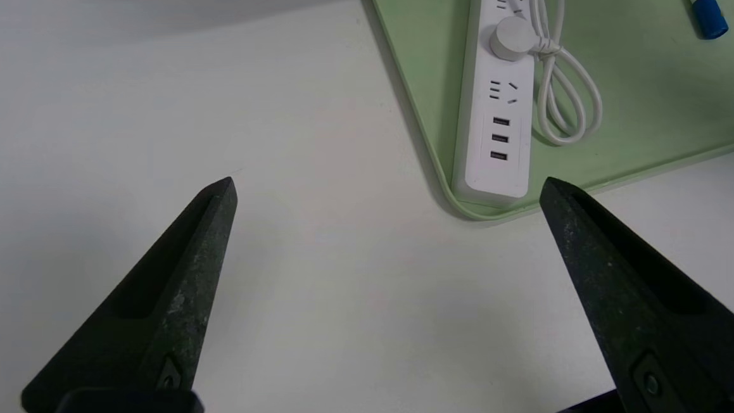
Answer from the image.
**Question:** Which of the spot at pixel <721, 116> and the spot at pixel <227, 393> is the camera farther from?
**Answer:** the spot at pixel <721, 116>

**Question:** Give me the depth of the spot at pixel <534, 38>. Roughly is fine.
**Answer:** approx. 0.32 meters

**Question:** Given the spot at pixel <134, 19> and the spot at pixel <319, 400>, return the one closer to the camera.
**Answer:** the spot at pixel <319, 400>

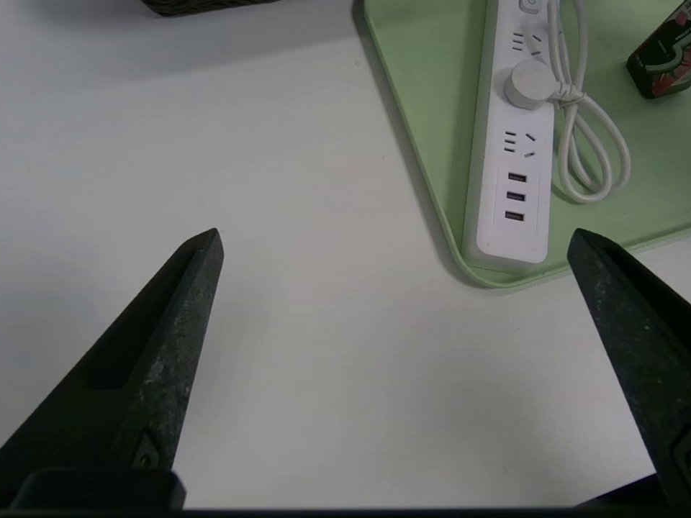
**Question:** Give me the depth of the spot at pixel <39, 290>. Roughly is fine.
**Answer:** approx. 0.30 meters

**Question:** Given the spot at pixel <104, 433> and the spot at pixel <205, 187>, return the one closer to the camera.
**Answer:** the spot at pixel <104, 433>

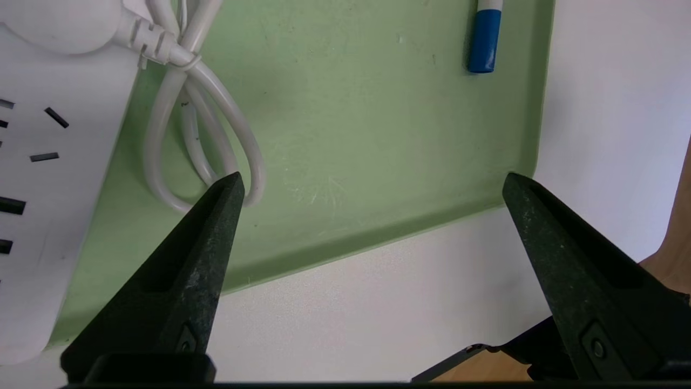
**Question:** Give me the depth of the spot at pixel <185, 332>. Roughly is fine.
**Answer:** approx. 0.08 meters

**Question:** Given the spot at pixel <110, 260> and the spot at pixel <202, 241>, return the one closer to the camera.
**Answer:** the spot at pixel <202, 241>

